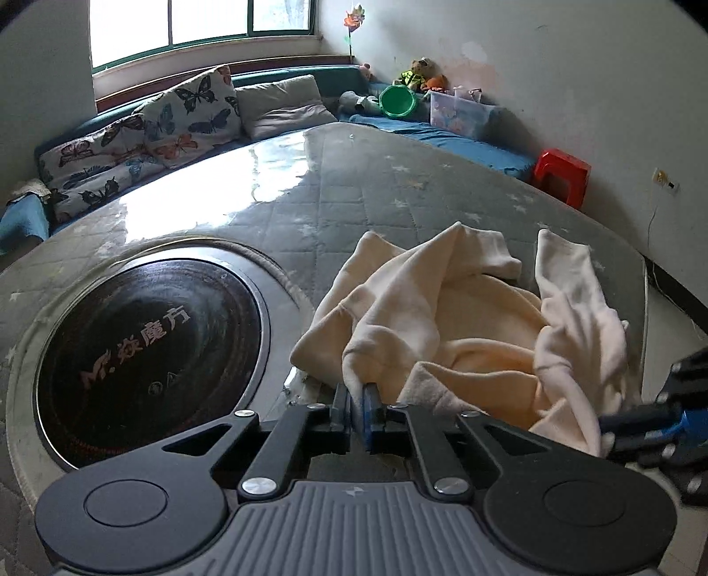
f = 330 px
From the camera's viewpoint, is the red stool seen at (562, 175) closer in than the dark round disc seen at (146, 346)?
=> no
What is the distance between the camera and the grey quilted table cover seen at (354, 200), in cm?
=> about 39cm
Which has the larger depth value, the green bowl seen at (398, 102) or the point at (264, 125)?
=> the green bowl seen at (398, 102)
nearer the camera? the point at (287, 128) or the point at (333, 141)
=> the point at (333, 141)
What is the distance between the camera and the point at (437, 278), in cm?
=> about 23cm
